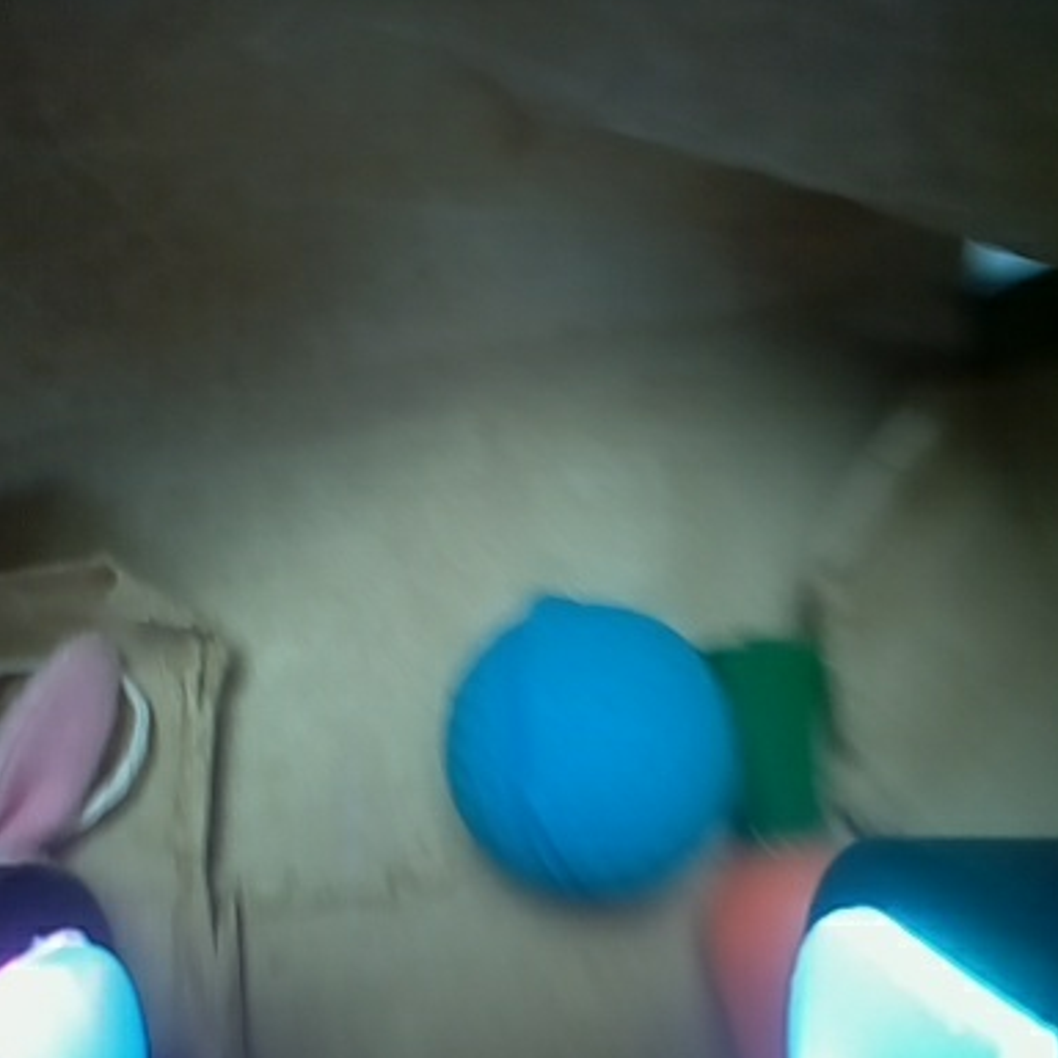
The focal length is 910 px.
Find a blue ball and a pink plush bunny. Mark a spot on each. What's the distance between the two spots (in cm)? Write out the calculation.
Blue ball: pixel (593, 739), depth ≈ 11.3 cm
Pink plush bunny: pixel (4, 808), depth ≈ 12.4 cm
Difference across the image ≈ 8.0 cm
Depth difference = 12.4 − 11.3 = 1.1 cm
Distance = √(difference across the image² + depth difference²) = √(8.0² + 1.1²) = 8.1 cm
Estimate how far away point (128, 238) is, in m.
0.122
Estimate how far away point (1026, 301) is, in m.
0.147
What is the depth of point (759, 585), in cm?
15.0
